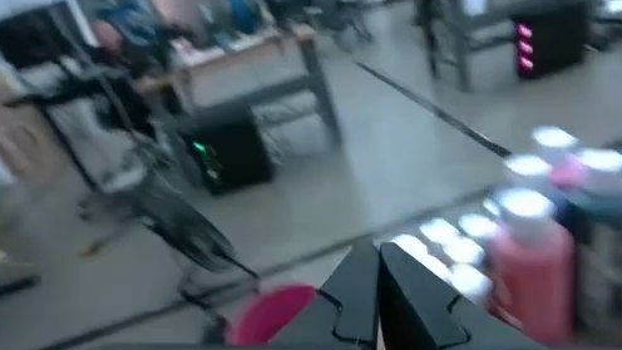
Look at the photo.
Prompt: Order the point at x=523, y=287 and the point at x=74, y=31 by distance to the camera: which is closest?
Response: the point at x=523, y=287

Prompt: What is the direct line distance between the point at x=74, y=31 and the point at x=544, y=67?
Response: 331 cm

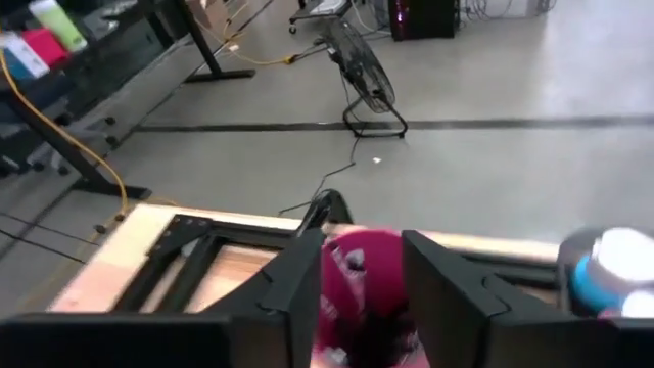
Prompt: Order the point at x=32, y=249 and the point at x=135, y=256 by distance to the camera: which is closest?
Response: the point at x=135, y=256

Prompt: What is the direct line distance between the point at x=284, y=20 and the point at x=32, y=249?
Response: 277 cm

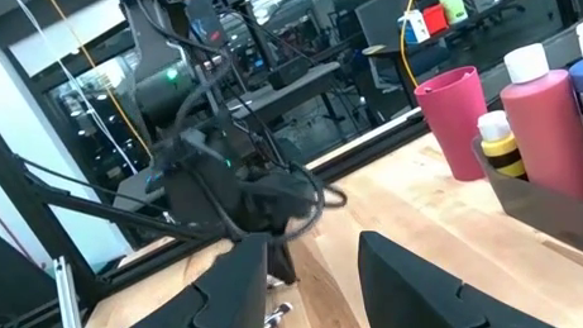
Prompt: Order the point at x=568, y=161 and the point at x=304, y=79 by distance to the camera: which is closest?
Response: the point at x=568, y=161

Prompt: What is the direct line distance between the point at x=304, y=79 and the point at x=568, y=161?
Response: 101 cm

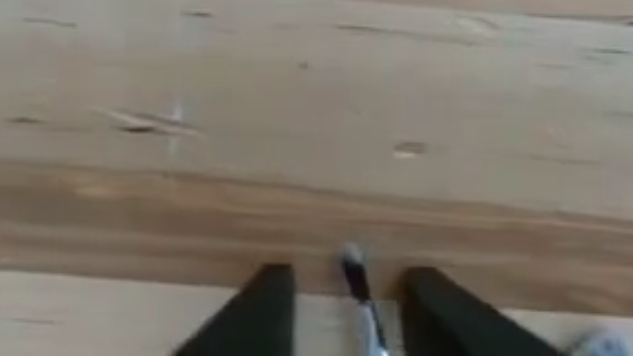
Prompt: What is the direct line distance between the point at x=210, y=194 and the point at x=489, y=232?
Response: 3 cm

